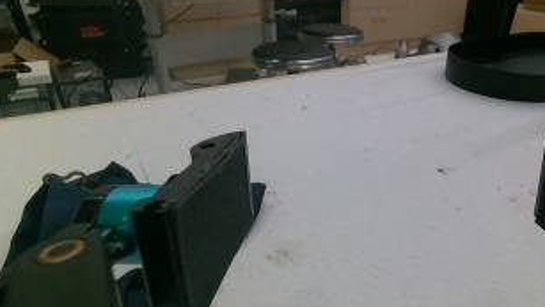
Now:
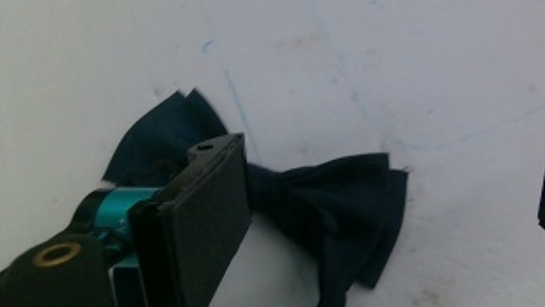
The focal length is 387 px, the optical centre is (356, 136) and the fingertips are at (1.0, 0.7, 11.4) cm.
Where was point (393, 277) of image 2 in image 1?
[251, 246]
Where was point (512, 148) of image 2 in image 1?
[352, 176]
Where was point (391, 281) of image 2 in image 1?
[249, 248]
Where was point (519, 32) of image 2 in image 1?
[357, 129]
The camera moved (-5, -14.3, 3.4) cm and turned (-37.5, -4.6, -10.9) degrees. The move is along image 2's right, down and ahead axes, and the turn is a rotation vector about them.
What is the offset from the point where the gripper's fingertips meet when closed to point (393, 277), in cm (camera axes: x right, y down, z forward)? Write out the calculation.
Same point in image 1: (251, 246)
Lens distortion: small
Without the rotation = (251, 246) rotated by (37.5, 4.6, 10.9) degrees = (286, -36)
Disparity in y = -36 - 277 = -313 px
Pixels from centre = -36 - 136 = -172 px
Depth = (focal length * move down - pixels from centre * move ahead) / disparity = (387 * (-14.3) - (-172) * 3.4) / (-313) = (-5534.1 - (-584.8)) / (-313) = -4949.3 / (-313) = 15.8 cm
Right of the camera = (x - centre x) * depth / focal length = (393 - 356) * 15.8 / 387 = 1.5 cm
Down from the camera = (y - centre y) * depth / focal length = (277 - 136) * 15.8 / 387 = 5.8 cm
From the fingertips = (right, down, depth) - fingertips = (1.5, 5.8, 15.8) - (1.0, 0.7, 11.4) = (0.5, 5.1, 4.4) cm
Between the fingers? no
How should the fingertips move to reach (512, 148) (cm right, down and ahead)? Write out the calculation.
Same point in image 1: (352, 176)
Lens distortion: small
Without the rotation = (352, 176) rotated by (37.5, 4.6, 10.9) degrees = (405, -99)
Disparity in y = -99 - 148 = -247 px
Pixels from centre = -99 - 136 = -235 px
Depth = (focal length * move down - pixels from centre * move ahead) / disparity = (387 * (-14.3) - (-235) * 3.4) / (-247) = (-5534.1 - (-799)) / (-247) = -4735.1 / (-247) = 19.2 cm
Right of the camera = (x - centre x) * depth / focal length = (512 - 356) * 19.2 / 387 = 7.7 cm
Down from the camera = (y - centre y) * depth / focal length = (148 - 136) * 19.2 / 387 = 0.6 cm
From the fingertips = (right, down, depth) - fingertips = (7.7, 0.6, 19.2) - (1.0, 0.7, 11.4) = (6.7, -0.1, 7.8) cm
Between the fingers? no
